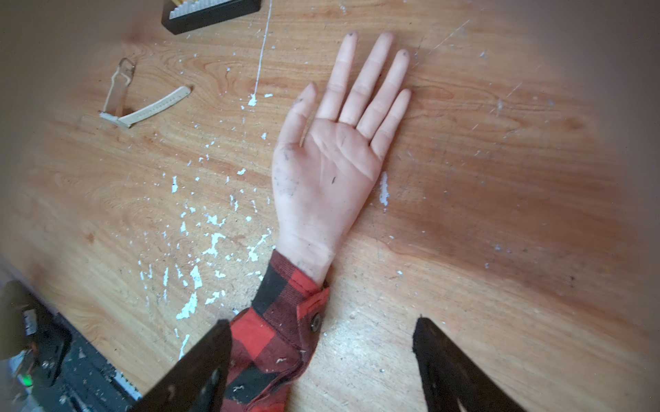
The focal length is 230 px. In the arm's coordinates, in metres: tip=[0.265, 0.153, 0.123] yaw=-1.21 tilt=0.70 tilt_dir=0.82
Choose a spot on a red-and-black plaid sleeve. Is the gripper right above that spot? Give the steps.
Red-and-black plaid sleeve: at (276, 328)
Going straight down, the gripper lands at: (369, 284)
Gap right in the picture ≈ -0.057 m
Gap up in the picture ≈ -0.024 m
Picture right, in the arm's axes = (cos(yaw), sin(yaw)) = (cos(-1.21), sin(-1.21)) = (0.353, -0.936)
Picture up, in the arm's axes = (-sin(yaw), cos(yaw)) = (0.936, 0.353)
Move = gap right × picture right + gap up × picture up = -0.057 × (0.353, -0.936) + (-0.024) × (0.936, 0.353) = (-0.043, 0.045) m
Goal = tip + move = (0.265, 0.153) + (-0.043, 0.045) = (0.222, 0.198) m
Distance to move = √((-0.043)² + 0.045²) = 0.062 m
Lined up (within 0.02 m)? 0.062 ≥ 0.02, so no
